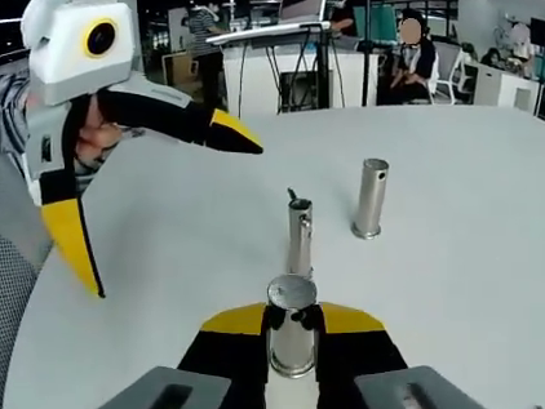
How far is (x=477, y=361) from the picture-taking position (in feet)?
0.366

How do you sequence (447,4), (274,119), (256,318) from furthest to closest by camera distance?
(447,4), (274,119), (256,318)

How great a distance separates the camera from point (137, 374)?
0.417ft

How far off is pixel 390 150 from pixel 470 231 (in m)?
0.180

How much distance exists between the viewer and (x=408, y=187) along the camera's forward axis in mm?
273

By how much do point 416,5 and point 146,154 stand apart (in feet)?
19.233

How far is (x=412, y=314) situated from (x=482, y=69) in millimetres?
3462

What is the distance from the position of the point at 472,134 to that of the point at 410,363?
45.6 cm

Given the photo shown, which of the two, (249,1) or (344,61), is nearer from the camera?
(344,61)

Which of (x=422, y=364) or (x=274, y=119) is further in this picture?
(x=274, y=119)

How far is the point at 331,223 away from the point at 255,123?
29.2 centimetres

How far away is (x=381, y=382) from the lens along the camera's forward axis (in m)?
0.052

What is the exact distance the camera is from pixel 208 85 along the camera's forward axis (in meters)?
3.334

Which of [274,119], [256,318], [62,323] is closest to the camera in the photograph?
[256,318]

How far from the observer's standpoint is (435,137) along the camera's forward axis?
15.30 inches

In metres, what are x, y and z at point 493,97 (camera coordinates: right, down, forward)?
(2.446, -1.127, 2.095)

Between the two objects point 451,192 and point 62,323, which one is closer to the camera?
point 62,323

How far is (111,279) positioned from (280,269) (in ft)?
0.453

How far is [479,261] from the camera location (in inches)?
6.96

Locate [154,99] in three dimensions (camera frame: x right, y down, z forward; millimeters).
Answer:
(-87, -75, 177)

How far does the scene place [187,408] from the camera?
0.047 meters

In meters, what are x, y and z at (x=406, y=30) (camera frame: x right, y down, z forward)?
(1.038, -1.331, 1.610)

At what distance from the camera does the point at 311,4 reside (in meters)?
0.487
